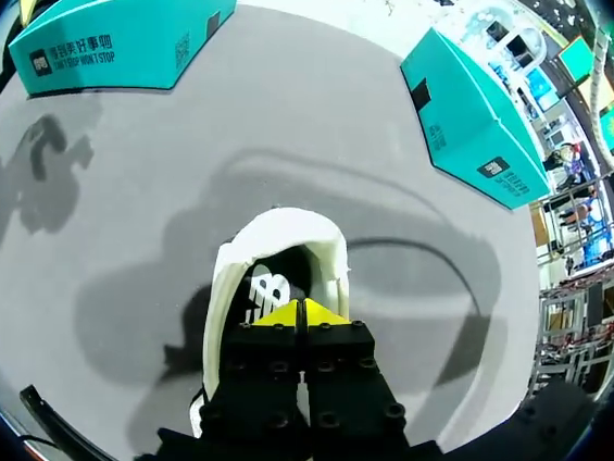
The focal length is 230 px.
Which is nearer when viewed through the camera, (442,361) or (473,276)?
(442,361)

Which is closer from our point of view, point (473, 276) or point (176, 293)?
point (176, 293)

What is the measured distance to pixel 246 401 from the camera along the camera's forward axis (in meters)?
0.052

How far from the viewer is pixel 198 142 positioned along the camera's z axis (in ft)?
0.689

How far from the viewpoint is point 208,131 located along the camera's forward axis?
0.711 feet

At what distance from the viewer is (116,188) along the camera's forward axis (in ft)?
0.554

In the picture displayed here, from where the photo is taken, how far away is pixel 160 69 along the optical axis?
0.180m

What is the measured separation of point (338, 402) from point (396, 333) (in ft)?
0.679

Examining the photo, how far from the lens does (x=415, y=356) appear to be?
229 mm

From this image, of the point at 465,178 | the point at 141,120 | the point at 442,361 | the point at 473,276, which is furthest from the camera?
the point at 465,178

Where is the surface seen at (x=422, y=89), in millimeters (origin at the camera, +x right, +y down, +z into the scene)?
(223, -265, 340)

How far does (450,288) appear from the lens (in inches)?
10.78

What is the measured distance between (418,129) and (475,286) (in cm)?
28.4

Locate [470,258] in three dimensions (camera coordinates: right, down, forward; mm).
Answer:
(266, 49, 306)

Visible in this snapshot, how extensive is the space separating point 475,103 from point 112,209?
0.467 meters

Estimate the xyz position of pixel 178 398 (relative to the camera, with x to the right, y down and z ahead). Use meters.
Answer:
(-0.113, 0.154, 0.142)

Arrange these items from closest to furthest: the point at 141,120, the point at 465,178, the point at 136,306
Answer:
1. the point at 136,306
2. the point at 141,120
3. the point at 465,178

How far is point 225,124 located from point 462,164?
357 mm

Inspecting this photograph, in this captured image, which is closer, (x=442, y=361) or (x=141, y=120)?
(x=141, y=120)

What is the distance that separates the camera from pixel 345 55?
0.342 meters

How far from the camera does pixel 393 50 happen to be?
427 mm

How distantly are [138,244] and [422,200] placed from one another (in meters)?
0.342

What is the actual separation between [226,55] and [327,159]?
0.741 ft
